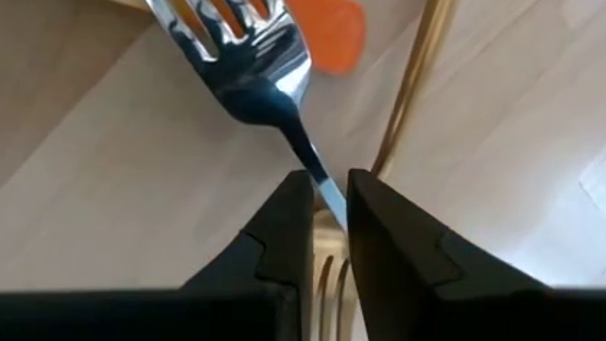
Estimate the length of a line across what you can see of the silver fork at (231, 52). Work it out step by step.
Real size ~ 2.2 cm
Opposite edges: (200, 76), (287, 10)
Apparent size = sqrt((287 - 200)**2 + (76 - 10)**2) = 109 px
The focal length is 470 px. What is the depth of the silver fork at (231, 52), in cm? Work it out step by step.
Distance = focal length * real size / apparent size = 470 * 2.2 / 109 = 9.5 cm
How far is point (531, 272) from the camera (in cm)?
18.0
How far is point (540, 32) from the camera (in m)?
0.143
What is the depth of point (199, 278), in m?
0.061
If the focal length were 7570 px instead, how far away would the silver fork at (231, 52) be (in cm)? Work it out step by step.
Distance = focal length * real size / apparent size = 7570 * 2.2 / 109 = 152.8 cm
